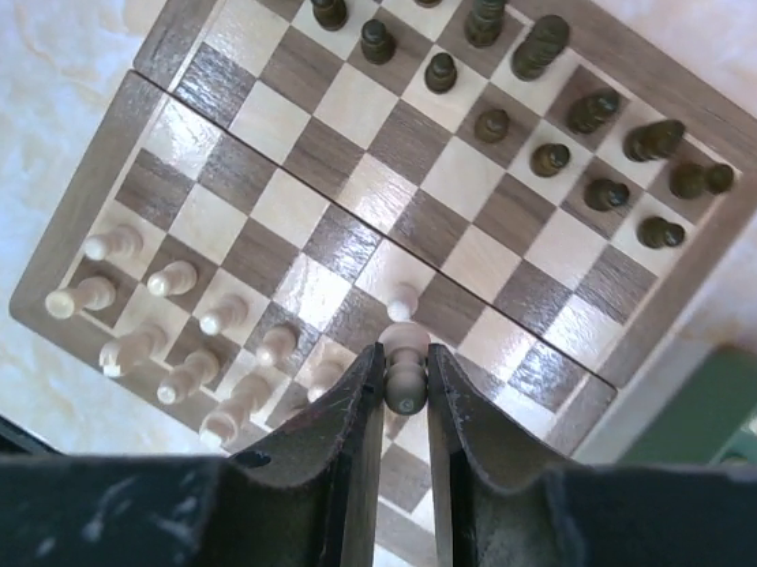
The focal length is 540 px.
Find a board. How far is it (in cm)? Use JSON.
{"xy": [293, 168], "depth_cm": 25.8}
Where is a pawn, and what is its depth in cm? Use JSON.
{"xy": [328, 4], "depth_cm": 22.4}
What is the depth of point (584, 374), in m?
0.271
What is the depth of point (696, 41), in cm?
26.9
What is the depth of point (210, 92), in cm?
25.3
